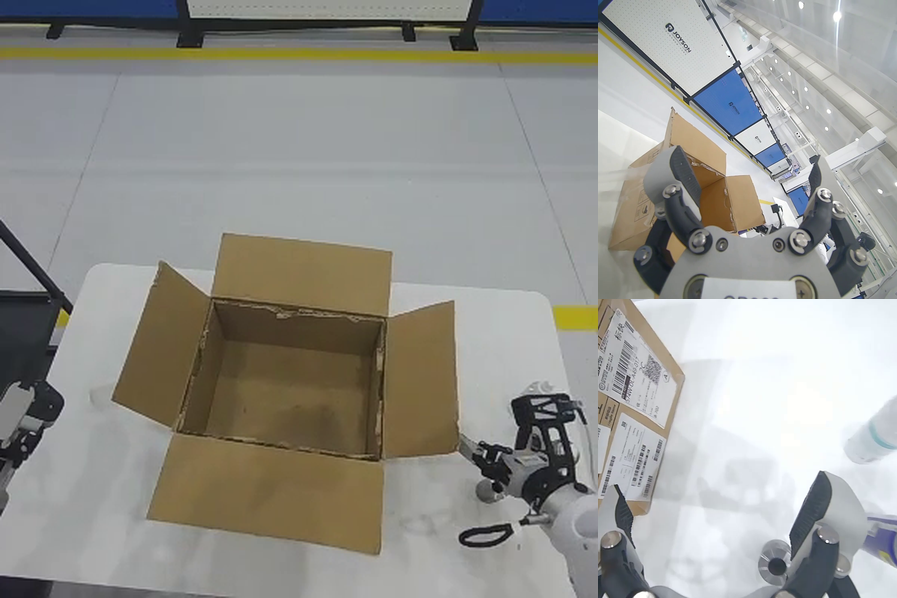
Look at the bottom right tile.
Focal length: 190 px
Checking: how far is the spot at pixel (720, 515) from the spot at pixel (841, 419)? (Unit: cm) approx. 20.1 centimetres
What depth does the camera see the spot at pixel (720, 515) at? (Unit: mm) approx. 257 millimetres
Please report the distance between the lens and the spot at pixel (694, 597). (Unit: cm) approx. 23.8 centimetres
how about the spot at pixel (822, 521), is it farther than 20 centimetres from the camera nope
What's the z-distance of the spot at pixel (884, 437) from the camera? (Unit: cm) approx. 17.1 centimetres
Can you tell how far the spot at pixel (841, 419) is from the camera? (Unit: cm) approx. 26.0 centimetres
